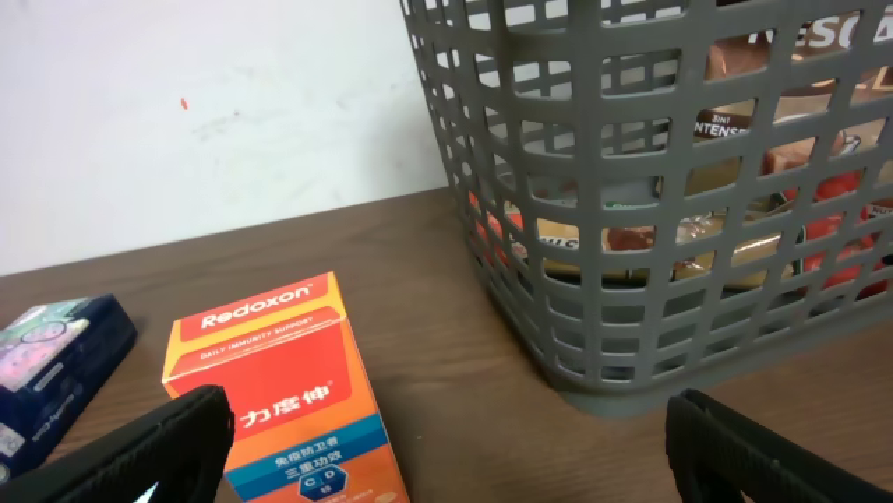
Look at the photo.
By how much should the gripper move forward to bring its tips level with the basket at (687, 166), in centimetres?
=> 9.6 cm
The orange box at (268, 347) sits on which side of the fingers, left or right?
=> left
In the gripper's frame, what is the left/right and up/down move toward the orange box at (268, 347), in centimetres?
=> left: 6.7 cm, down: 3.3 cm
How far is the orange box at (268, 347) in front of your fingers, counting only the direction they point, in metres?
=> 0.064 m
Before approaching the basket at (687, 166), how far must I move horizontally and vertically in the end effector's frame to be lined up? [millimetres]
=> right: 90 mm, up: 26 mm
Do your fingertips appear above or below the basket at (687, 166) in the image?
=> below
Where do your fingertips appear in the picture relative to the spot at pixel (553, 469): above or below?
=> above
